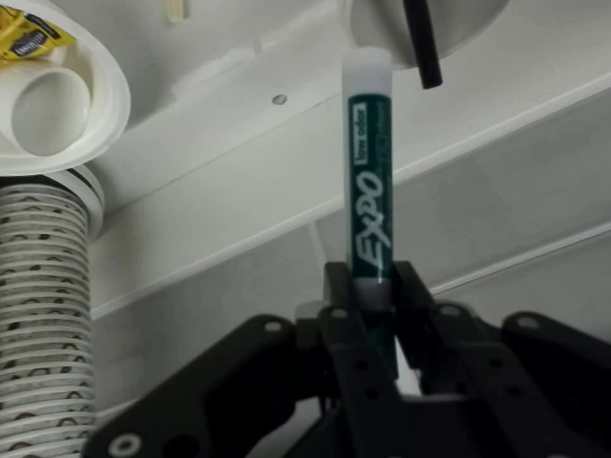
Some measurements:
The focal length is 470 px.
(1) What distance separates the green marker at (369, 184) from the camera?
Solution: 0.165 m.
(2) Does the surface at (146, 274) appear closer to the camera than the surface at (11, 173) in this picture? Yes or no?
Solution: No.
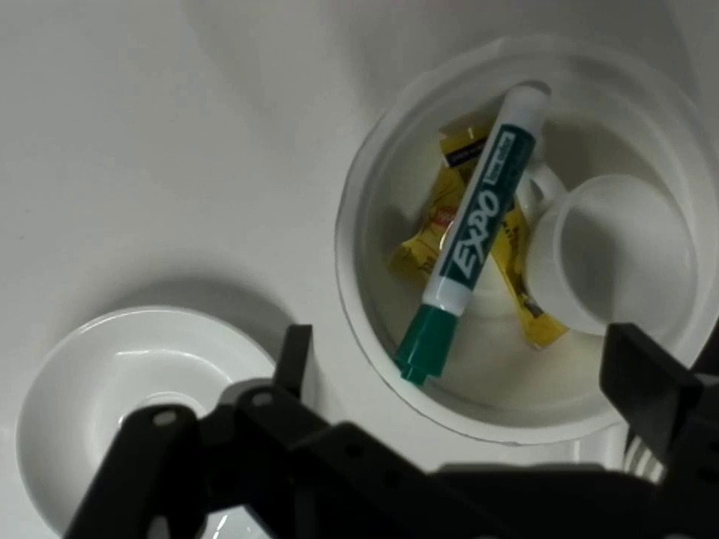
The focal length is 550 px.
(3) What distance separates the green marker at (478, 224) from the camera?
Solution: 0.189 m.
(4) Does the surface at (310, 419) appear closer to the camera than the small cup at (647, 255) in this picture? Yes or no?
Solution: Yes.
